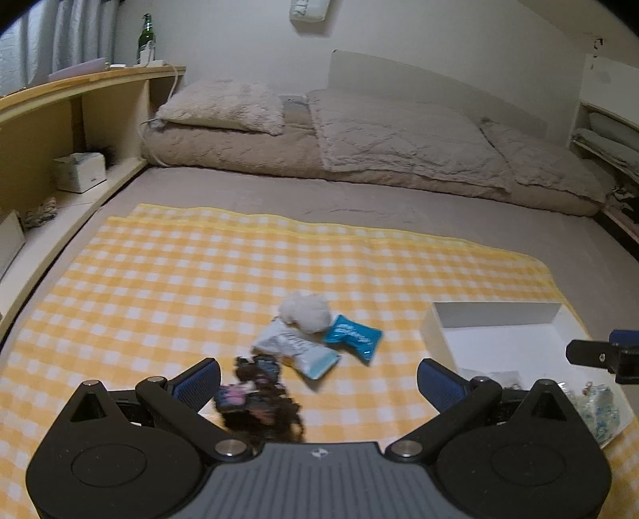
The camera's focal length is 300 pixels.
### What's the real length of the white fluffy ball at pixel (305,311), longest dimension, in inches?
close to 2.8 inches

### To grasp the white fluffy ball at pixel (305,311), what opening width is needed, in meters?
About 0.049 meters, judging by the image.

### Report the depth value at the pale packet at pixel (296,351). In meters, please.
About 0.330 meters.

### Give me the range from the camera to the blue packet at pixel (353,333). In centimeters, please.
It's about 37.7 centimeters away.

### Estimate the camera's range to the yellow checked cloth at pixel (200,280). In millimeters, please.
That's 421 millimeters.

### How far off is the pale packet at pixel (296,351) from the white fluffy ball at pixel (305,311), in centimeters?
Around 5.6 centimeters.

